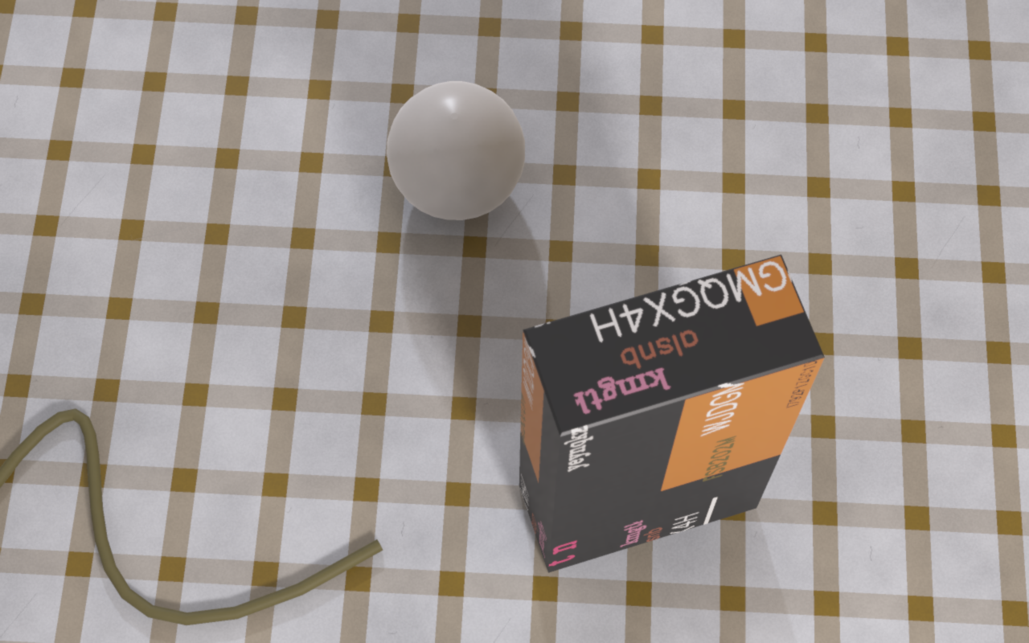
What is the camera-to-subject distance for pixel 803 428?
0.692m

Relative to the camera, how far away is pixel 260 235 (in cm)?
72.5

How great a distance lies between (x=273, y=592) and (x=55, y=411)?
119mm

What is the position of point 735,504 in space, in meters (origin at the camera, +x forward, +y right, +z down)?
(0.662, 0.084, 0.070)

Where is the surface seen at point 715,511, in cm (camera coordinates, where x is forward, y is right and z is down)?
(66.3, 7.7, 7.3)

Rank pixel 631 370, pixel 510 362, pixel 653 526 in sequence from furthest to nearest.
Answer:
pixel 510 362 > pixel 653 526 > pixel 631 370

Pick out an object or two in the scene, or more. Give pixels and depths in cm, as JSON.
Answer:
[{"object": "box", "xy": [661, 409], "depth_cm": 53.0}]

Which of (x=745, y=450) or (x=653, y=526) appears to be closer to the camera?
(x=745, y=450)

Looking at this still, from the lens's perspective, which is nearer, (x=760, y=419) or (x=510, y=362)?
(x=760, y=419)

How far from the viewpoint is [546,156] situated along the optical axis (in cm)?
74.1

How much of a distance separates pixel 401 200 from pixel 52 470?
0.592 ft

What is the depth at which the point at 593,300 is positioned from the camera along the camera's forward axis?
714 millimetres

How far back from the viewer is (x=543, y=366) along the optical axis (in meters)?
0.531

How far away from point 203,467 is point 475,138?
16.9cm

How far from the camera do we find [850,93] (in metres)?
0.754

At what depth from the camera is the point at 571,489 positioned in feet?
1.890

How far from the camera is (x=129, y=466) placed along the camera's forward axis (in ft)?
2.246

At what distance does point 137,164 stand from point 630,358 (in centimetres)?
29.5
